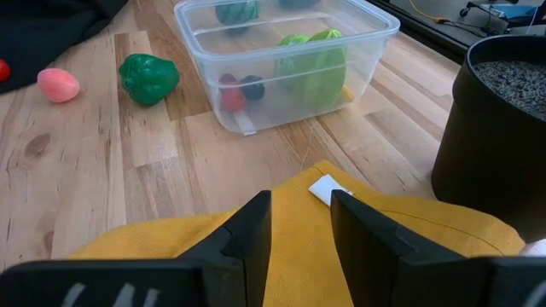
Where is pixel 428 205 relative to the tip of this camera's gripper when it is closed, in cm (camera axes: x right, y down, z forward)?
(8.0, 1.2, 5.8)

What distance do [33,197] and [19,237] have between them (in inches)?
1.28

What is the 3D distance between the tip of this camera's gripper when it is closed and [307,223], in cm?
7.7

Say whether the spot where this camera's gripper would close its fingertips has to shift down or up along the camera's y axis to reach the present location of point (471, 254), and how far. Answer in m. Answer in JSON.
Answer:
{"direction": "down", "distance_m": 0.032}

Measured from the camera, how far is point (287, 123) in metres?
0.27

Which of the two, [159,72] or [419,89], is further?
[419,89]

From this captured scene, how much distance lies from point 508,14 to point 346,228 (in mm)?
3213

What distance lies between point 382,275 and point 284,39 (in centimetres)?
27.7

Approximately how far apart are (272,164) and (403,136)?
0.426ft

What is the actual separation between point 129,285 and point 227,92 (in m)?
0.19

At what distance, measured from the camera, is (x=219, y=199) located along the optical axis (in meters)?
0.21

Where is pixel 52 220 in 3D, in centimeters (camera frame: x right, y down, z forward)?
(-15.2, 4.4, 18.8)

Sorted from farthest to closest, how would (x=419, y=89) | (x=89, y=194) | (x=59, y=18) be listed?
(x=59, y=18) > (x=419, y=89) > (x=89, y=194)

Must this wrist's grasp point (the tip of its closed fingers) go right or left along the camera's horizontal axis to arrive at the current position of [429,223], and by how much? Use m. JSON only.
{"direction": "right", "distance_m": 0.077}

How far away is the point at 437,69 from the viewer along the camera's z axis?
35.8 cm

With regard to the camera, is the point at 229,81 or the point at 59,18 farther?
the point at 59,18

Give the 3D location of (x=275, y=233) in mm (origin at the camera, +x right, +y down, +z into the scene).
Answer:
(0, 49, 175)

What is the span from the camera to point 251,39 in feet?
1.01

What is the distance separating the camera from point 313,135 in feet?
0.85

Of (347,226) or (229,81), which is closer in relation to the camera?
(347,226)

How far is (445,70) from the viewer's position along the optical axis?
1.173 ft

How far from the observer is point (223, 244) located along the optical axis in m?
0.07

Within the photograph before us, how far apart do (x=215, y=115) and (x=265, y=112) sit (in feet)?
0.19

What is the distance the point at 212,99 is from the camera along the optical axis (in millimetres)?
228

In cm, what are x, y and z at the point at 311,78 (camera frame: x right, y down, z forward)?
(2.9, -6.3, 23.2)

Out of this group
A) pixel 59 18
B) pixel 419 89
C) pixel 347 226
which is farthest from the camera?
pixel 59 18

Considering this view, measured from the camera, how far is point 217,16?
269 millimetres
